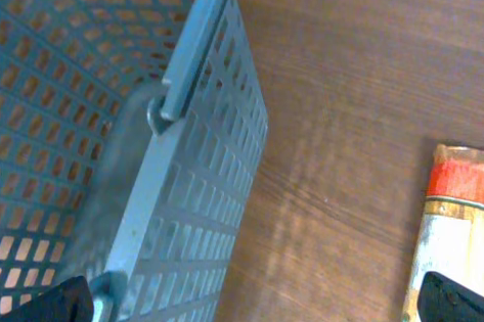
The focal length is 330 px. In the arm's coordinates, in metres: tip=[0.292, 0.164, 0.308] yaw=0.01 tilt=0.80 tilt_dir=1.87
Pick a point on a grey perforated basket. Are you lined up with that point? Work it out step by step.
Grey perforated basket: at (78, 190)
Where the gripper would land, going straight down: (332, 283)
Offset right in the image: about -0.330 m
Offset up in the image: about 0.117 m
Image right, in the arm's axes = (cos(yaw), sin(yaw)) = (cos(0.01), sin(0.01)) = (1.000, 0.010)
Image up, in the arm's axes = (-sin(yaw), cos(yaw)) = (-0.010, 1.000)
Move = offset right * image right + offset up * image up = -0.330 * (1.000, 0.010) + 0.117 * (-0.010, 1.000) = (-0.331, 0.114) m
New position = tip + move = (0.292, 0.164) + (-0.331, 0.114) = (-0.039, 0.278) m
Distance to move = sqrt((-0.331)^2 + 0.114^2) = 0.350 m
Lined up (within 0.02 m)? 0.350 >= 0.02, so no
